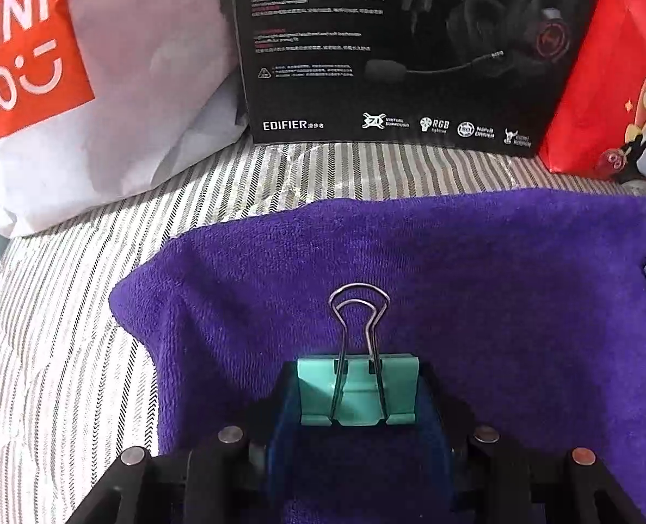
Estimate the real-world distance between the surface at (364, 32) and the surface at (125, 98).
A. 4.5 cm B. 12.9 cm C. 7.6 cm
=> B
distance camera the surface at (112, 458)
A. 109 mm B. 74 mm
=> A
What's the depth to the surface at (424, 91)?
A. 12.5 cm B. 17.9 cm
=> B
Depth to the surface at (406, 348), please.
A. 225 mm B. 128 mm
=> B
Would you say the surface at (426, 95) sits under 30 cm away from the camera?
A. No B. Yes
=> B
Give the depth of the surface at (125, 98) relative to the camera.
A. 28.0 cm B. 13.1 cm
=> B
